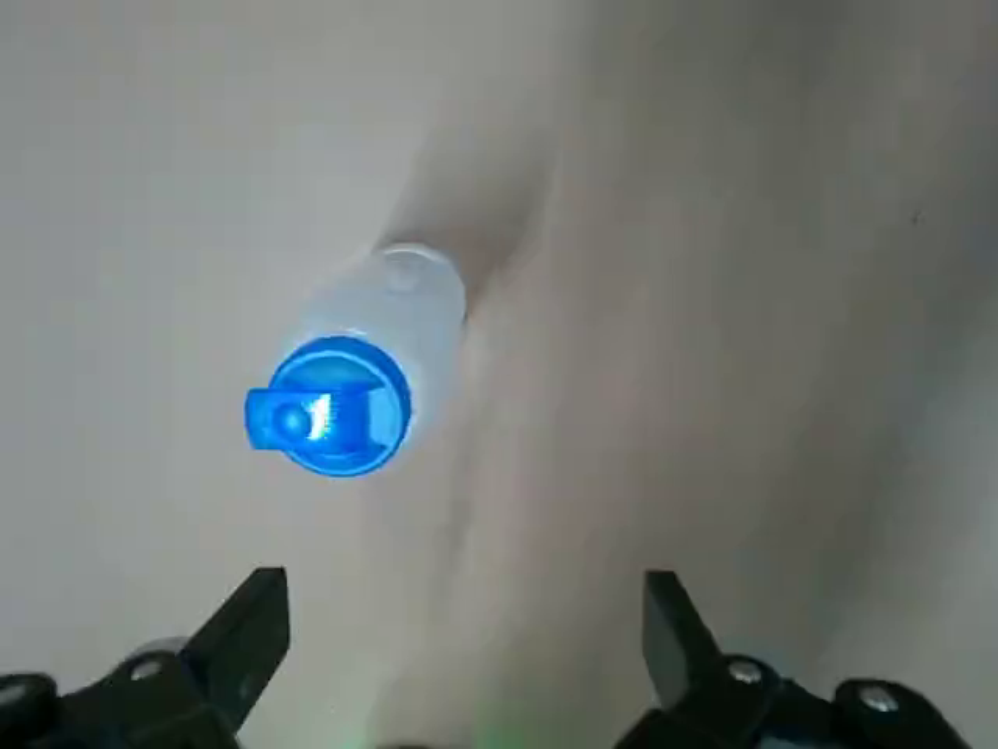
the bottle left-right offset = Left: 2.0 inches.
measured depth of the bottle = 10.2 inches.
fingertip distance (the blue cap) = 4.9 inches.
